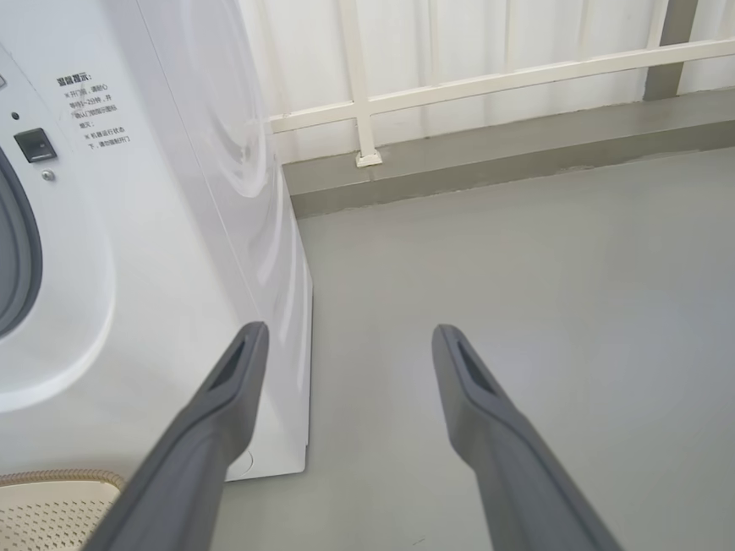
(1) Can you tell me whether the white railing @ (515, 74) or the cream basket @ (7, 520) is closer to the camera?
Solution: The cream basket.
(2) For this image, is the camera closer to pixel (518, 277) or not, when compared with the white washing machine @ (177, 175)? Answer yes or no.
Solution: No.
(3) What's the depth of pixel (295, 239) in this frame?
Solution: 69.9 cm.
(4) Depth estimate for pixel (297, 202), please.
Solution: 106.8 cm.
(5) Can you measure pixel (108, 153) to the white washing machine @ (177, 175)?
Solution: 4.6 cm.
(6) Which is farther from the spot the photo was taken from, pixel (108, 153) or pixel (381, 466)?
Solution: Pixel (381, 466).
